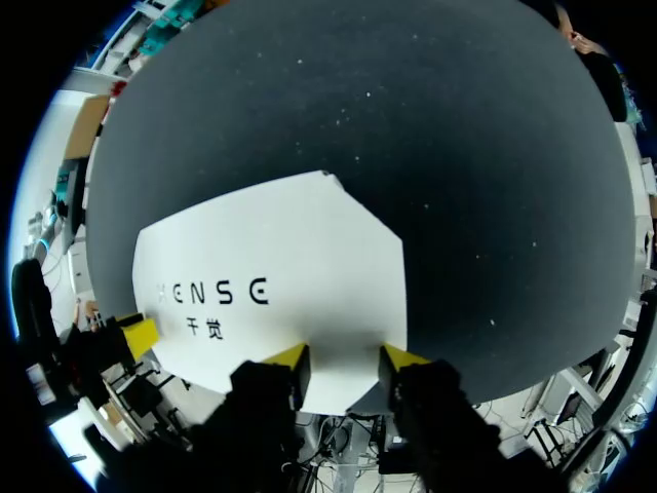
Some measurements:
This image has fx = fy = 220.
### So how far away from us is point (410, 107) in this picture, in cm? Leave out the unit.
12.5

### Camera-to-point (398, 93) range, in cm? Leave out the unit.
12.4

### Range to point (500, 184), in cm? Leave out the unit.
12.3

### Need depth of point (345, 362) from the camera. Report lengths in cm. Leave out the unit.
11.7

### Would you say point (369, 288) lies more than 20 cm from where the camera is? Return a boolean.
false

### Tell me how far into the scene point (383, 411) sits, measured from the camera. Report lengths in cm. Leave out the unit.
16.7

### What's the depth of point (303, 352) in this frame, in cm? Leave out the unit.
10.2

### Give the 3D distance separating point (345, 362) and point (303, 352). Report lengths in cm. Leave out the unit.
2.9

